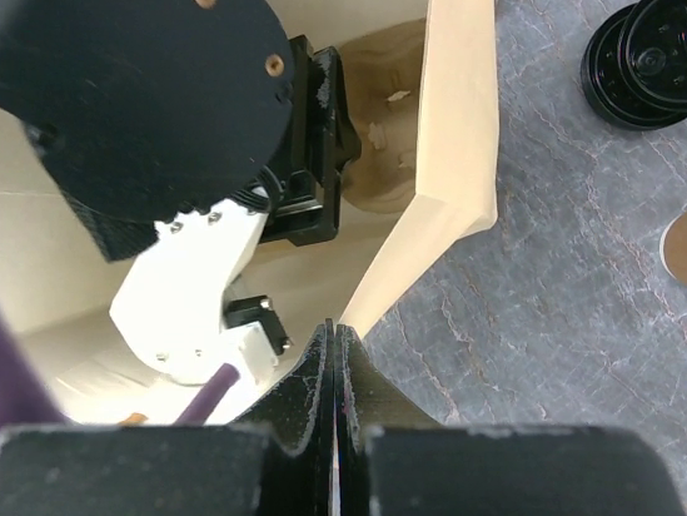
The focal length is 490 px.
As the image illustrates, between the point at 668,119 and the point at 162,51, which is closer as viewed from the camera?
the point at 162,51

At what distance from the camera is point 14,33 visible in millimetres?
77

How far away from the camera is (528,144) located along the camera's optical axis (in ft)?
1.30

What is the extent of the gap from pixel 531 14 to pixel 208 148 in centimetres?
37.5

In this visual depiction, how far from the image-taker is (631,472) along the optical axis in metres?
0.03

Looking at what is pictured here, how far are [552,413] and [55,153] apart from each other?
1.371ft

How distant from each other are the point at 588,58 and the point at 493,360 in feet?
0.80

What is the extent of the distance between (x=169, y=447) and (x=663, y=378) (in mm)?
458

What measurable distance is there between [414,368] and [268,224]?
25.8 centimetres

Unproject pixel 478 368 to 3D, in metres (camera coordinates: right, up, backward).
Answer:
(0.115, -0.094, -0.413)

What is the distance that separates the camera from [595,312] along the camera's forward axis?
0.40 metres

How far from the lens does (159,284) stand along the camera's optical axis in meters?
0.18

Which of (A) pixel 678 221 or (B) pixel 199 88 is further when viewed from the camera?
(A) pixel 678 221

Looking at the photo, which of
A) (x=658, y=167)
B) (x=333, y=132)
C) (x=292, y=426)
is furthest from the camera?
(x=658, y=167)

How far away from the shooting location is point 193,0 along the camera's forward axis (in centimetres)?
8.9

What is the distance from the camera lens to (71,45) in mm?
82

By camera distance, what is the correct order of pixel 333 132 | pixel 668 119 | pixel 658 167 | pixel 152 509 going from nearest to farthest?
pixel 152 509
pixel 333 132
pixel 668 119
pixel 658 167

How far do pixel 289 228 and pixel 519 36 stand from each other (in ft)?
0.98

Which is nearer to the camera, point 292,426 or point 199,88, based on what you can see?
point 292,426

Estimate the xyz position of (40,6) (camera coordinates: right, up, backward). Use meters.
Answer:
(-0.048, 0.040, -0.078)

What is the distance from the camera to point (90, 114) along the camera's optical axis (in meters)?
0.09

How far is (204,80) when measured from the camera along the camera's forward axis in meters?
0.10

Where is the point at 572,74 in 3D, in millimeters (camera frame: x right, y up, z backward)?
(182, 145, -390)
